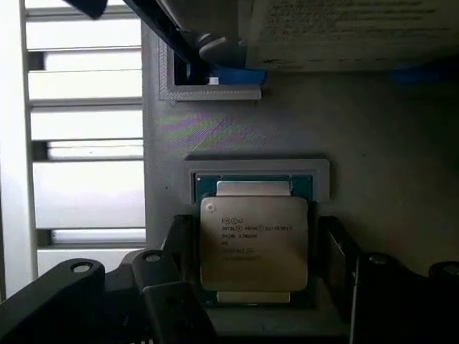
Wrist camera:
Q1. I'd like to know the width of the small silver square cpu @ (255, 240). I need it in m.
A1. To grasp the small silver square cpu @ (255, 240), the gripper must open about 0.040 m.

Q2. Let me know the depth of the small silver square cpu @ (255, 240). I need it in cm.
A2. The small silver square cpu @ (255, 240) sits 14.9 cm from the camera.

